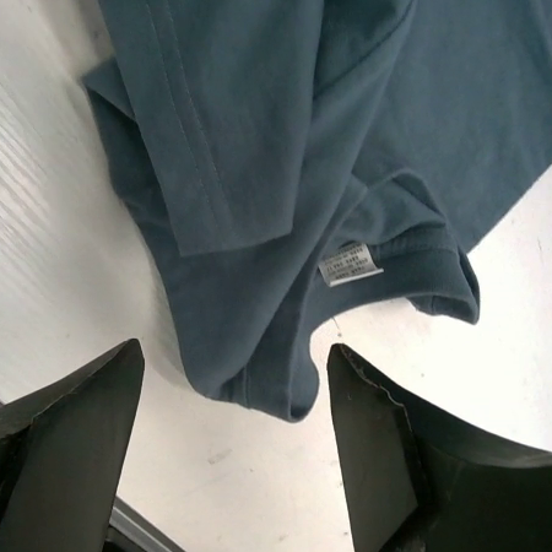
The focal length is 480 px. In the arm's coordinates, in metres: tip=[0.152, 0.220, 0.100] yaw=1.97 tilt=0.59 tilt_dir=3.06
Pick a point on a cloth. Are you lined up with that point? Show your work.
Cloth: at (280, 131)
Where the gripper would land: (194, 281)
Gap right in the picture ~ 0.026 m
Gap up in the picture ~ 0.063 m
Picture right, in the arm's axes = (cos(yaw), sin(yaw)) = (cos(1.97), sin(1.97)) = (-0.389, 0.921)
Picture up, in the arm's axes = (-sin(yaw), cos(yaw)) = (-0.921, -0.389)
Move = gap right * picture right + gap up * picture up = 0.026 * (-0.389, 0.921) + 0.063 * (-0.921, -0.389) = (-0.068, -0.001) m
Target = tip + move = (0.152, 0.220) + (-0.068, -0.001) = (0.084, 0.219) m
Length of the move = sqrt((-0.068)**2 + (-0.001)**2) = 0.068 m
Lined up (within 0.02 m)? 0.068 >= 0.02, so no
